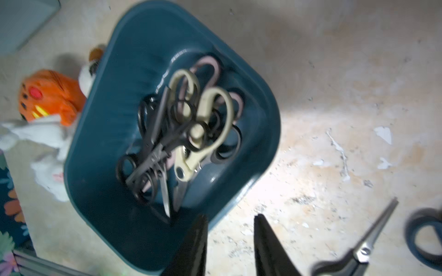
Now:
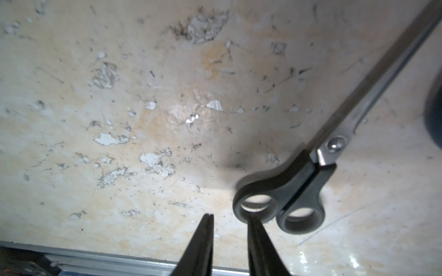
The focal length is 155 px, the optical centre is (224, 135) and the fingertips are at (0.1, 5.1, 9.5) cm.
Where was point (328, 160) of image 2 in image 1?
[363, 259]
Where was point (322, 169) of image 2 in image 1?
[361, 264]
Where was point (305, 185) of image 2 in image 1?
[352, 273]
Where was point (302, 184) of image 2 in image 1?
[351, 271]
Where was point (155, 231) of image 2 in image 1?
out of view
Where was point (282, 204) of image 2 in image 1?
out of view
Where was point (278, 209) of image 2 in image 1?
out of view
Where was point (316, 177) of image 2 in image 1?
[358, 268]
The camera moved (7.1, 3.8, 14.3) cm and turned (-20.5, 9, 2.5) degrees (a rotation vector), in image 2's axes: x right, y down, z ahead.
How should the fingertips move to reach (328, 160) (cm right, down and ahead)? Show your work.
Match in image 1: (363, 259)
Lens distortion: small, but non-square pixels can throw off triangulation
Depth by eye ≈ 8.1 cm
Right of the camera = (x − centre x) × depth / focal length = (328 − 224) × 8.1 / 155 = 5.4 cm
Down from the camera = (y − centre y) × depth / focal length = (160 − 135) × 8.1 / 155 = 1.3 cm
Offset = (right, down, depth) − fingertips = (5.4, 1.3, 8.1) − (0.1, 5.1, 9.5) = (5.3, -3.8, -1.4) cm
Is that point where the fingertips would close? no
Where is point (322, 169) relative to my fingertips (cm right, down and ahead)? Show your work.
Match in image 1: (361, 264)
Lens distortion: small, but non-square pixels can throw off triangulation
Depth by eye ≈ 8.3 cm
Right of the camera = (x − centre x) × depth / focal length = (322 − 224) × 8.3 / 155 = 5.2 cm
Down from the camera = (y − centre y) × depth / focal length = (169 − 135) × 8.3 / 155 = 1.8 cm
Offset = (right, down, depth) − fingertips = (5.2, 1.8, 8.3) − (0.1, 5.1, 9.5) = (5.1, -3.3, -1.2) cm
Is that point where the fingertips would close? no
